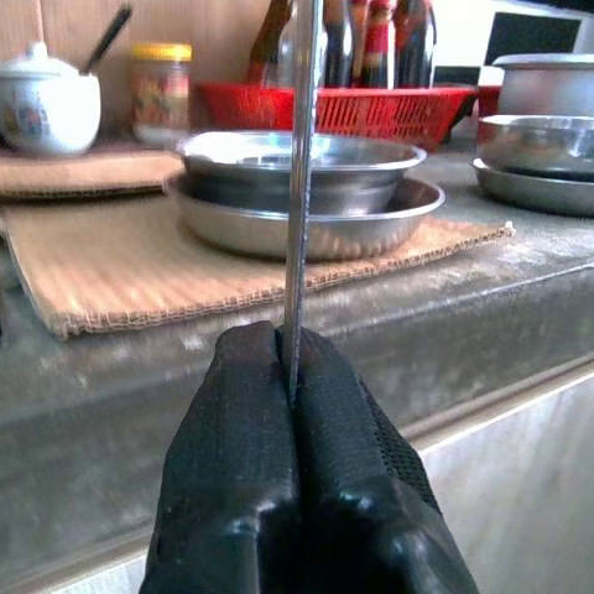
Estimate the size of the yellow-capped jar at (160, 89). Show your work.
Actual size ≈ 11.8 cm
Opposite edges: (158, 145), (162, 44)
Apparent size = √((162 - 158)² + (145 - 44)²) = 101 px
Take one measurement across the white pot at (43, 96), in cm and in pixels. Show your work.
Actual size ≈ 12.4 cm
Opposite edges: (43, 43), (43, 152)
Apparent size = 152 - 43 = 109 px
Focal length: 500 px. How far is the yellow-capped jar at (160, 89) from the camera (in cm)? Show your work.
Depth = focal length × actual size / apparent size = 500 × 11.8 / 101 = 58.4 cm
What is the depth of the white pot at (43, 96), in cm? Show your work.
Depth = focal length × actual size / apparent size = 500 × 12.4 / 109 = 56.9 cm
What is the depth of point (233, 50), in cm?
73.6
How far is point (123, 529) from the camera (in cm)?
20.9
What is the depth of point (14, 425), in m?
0.166
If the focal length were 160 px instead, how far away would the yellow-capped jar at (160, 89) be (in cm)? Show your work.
Depth = focal length × actual size / apparent size = 160 × 11.8 / 101 = 18.7 cm
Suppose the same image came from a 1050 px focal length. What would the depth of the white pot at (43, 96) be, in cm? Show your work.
Depth = focal length × actual size / apparent size = 1050 × 12.4 / 109 = 119.4 cm
